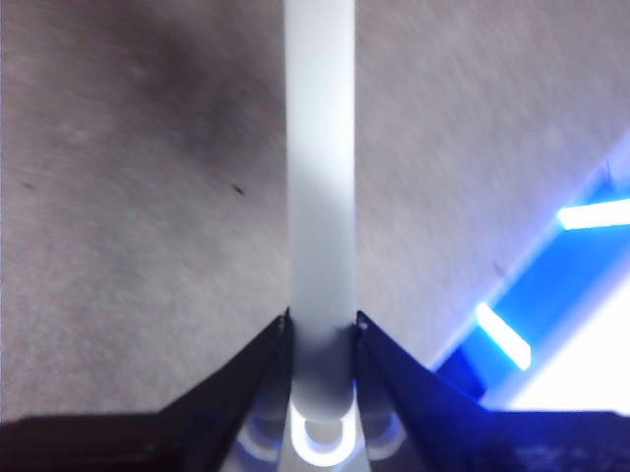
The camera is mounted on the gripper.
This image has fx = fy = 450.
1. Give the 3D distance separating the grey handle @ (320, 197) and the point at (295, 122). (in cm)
About 1.9 centimetres, straight-line.
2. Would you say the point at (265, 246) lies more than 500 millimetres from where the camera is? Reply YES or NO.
NO
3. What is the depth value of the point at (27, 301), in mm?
It's 269 millimetres away.
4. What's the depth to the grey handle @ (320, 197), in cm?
The grey handle @ (320, 197) sits about 10.9 centimetres away.
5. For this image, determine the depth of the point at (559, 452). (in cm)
5.2 centimetres.
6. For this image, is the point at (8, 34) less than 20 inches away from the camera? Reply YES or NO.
YES
